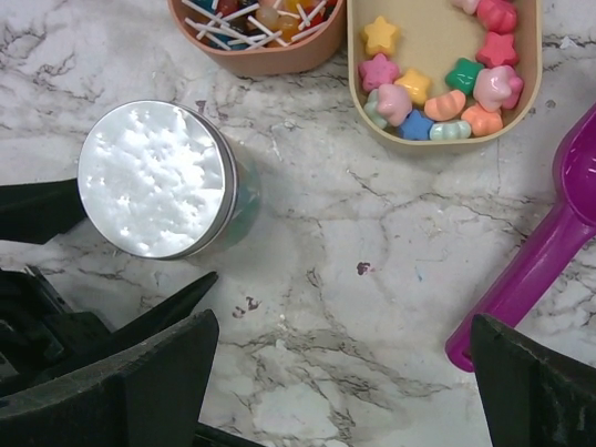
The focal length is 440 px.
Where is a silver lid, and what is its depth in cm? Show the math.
Position in the image: (156, 165)
Edge pixels: (79, 179), (235, 179)
Size in the image = 235 - 79 = 156 px
Real size: about 8.5 cm
Distance from the camera = focal length * real size / size in the image = 440 * 8.5 / 156 = 24.0 cm
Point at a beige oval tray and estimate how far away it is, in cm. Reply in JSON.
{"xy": [439, 33], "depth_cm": 26.5}
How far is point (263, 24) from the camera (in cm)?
26.4
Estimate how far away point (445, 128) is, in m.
0.251
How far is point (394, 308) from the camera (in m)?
0.287
